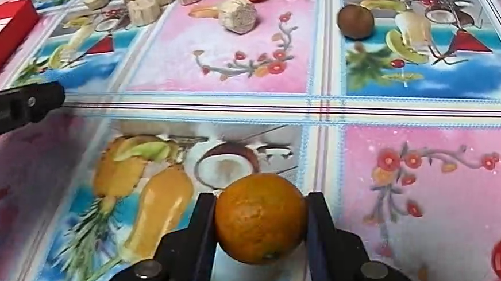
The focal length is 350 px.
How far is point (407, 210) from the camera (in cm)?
14.6
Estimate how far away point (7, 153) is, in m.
0.209
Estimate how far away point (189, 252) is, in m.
0.081
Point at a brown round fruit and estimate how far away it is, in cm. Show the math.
Location: (355, 20)
Edge pixels: (336, 22), (374, 22)
Size in pixels = 374 - 336 = 38 px
Actual size ≈ 2.5 cm
Distance from the camera = focal length × actual size / size in pixels = 350 × 2.5 / 38 = 23.0 cm
